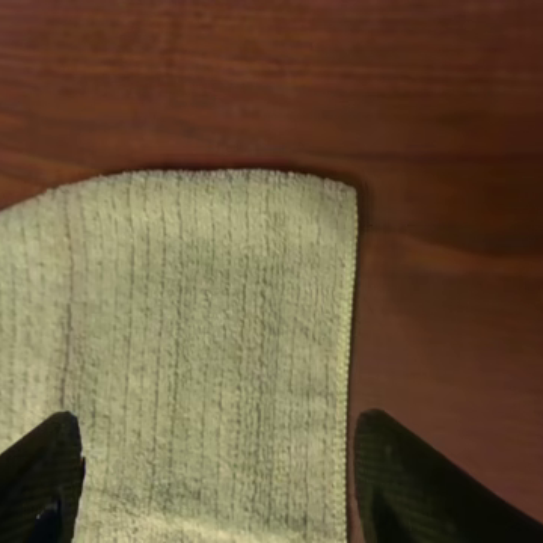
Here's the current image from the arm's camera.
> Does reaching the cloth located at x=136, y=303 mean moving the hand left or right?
Left, I think.
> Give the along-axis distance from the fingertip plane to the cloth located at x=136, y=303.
About 0.121 m.
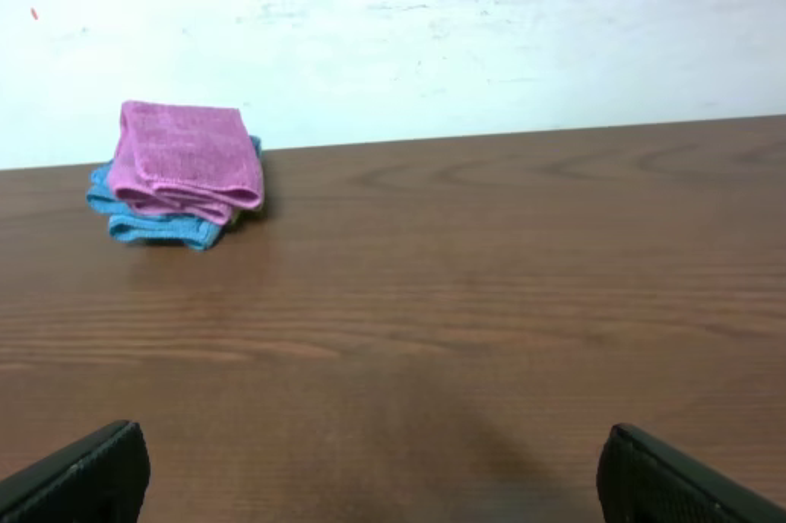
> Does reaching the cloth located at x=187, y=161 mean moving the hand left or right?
Left, I think.
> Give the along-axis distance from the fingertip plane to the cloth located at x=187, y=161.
About 0.350 m.
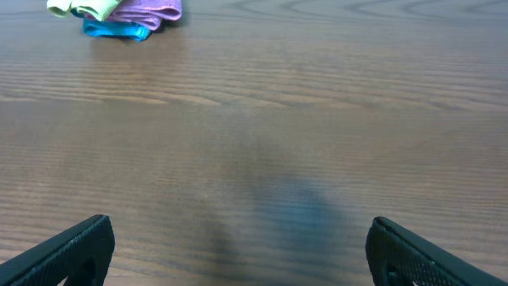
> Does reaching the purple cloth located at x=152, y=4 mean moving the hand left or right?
Left, I think.
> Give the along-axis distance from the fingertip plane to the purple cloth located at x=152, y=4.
About 0.348 m.
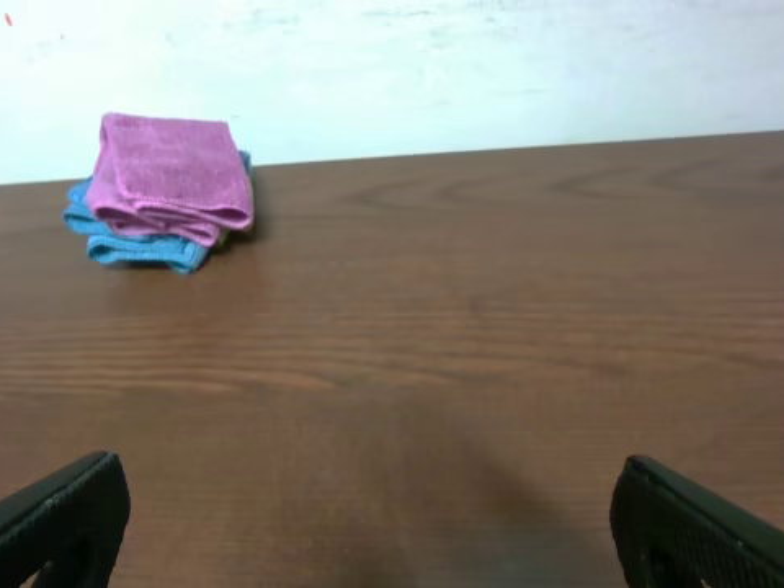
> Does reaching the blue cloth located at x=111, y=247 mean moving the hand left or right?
Left, I think.
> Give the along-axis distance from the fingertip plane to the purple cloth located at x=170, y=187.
About 0.342 m.
